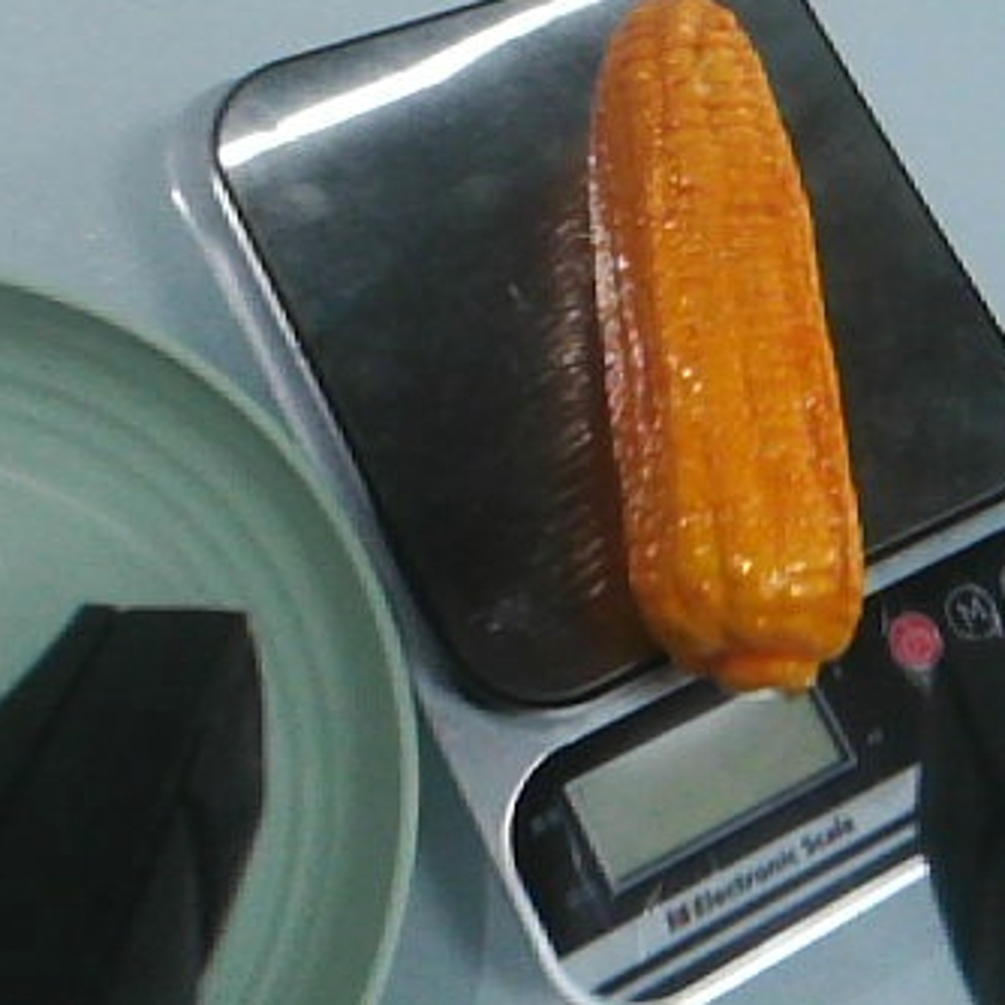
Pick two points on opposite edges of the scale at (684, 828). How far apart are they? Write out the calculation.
True size ≈ 19.6 cm
Opposite edges: (457, 9), (897, 889)
Size in pixels = √((897 − 457)² + (889 − 9)²) = 984 px
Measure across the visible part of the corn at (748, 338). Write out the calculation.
True size ≈ 4.0 cm
Opposite edges: (605, 355), (827, 330)
Size in pixels = √((827 − 605)² + (355 − 330)²) = 223 px
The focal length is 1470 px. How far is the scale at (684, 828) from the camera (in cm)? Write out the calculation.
Distance = focal length × true size / size in pixels = 1470 × 19.6 / 984 = 29.3 cm
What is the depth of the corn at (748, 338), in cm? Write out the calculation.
Distance = focal length × true size / size in pixels = 1470 × 4.0 / 223 = 26.4 cm
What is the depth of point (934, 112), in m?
0.378
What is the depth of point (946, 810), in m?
0.105
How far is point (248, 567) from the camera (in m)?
0.281
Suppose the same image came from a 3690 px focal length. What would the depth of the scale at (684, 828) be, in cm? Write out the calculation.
Distance = focal length × true size / size in pixels = 3690 × 19.6 / 984 = 73.5 cm
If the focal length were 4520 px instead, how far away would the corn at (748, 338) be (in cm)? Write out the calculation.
Distance = focal length × true size / size in pixels = 4520 × 4.0 / 223 = 81.1 cm
